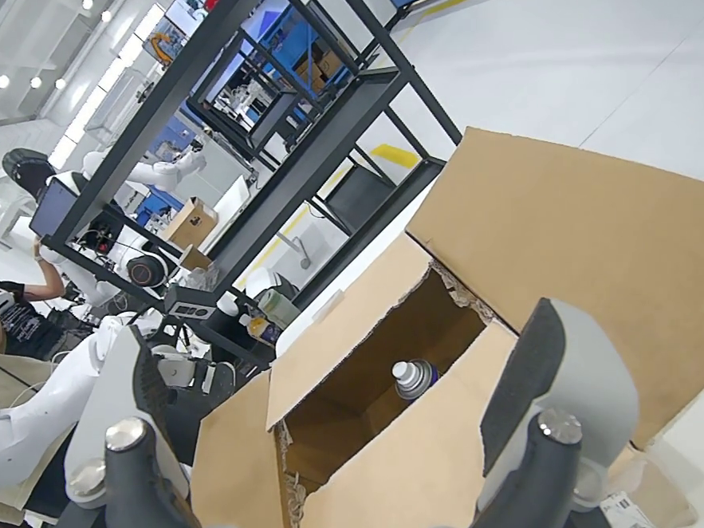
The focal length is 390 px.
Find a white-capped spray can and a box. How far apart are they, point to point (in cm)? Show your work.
White-capped spray can: at (410, 376), depth ≈ 33.7 cm
Box: at (617, 250), depth ≈ 20.7 cm
Offset across the image ≈ 13.8 cm
Depth offset = 33.7 - 20.7 = 13.0 cm
Straight-line distance = sqrt(offset across the image^2 + depth offset^2) = sqrt(13.8^2 + 13.0^2) = 19.0 cm
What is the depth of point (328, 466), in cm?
38.7
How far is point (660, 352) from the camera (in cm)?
17.2
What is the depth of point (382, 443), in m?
0.278
